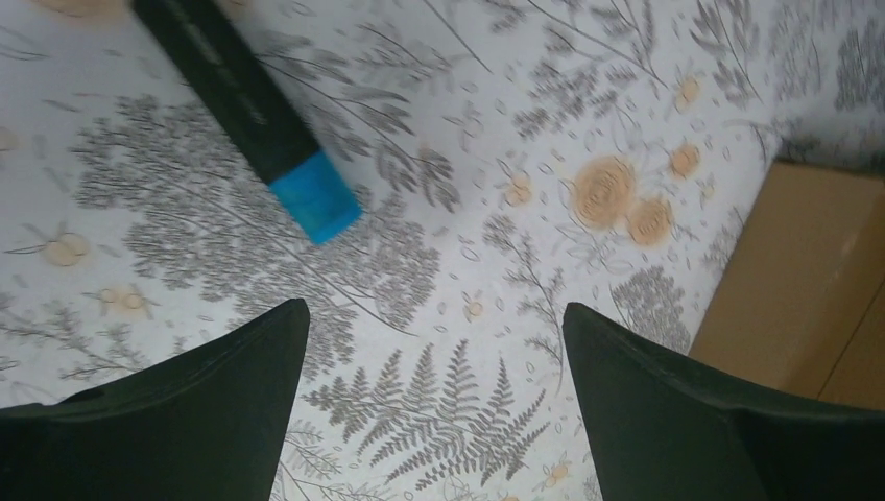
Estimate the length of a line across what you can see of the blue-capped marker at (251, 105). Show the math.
Real size: about 2.5 cm
Endpoints: (223, 127), (277, 86)
Size in the image = sqrt((277 - 223)^2 + (127 - 86)^2) = 68 px
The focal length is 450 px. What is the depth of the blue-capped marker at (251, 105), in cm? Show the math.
Distance = focal length * real size / size in the image = 450 * 2.5 / 68 = 16.5 cm
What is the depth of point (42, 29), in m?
0.15
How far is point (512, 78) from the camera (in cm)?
20.5
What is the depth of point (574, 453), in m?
0.31
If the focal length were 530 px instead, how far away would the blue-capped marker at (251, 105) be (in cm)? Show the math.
Distance = focal length * real size / size in the image = 530 * 2.5 / 68 = 19.5 cm
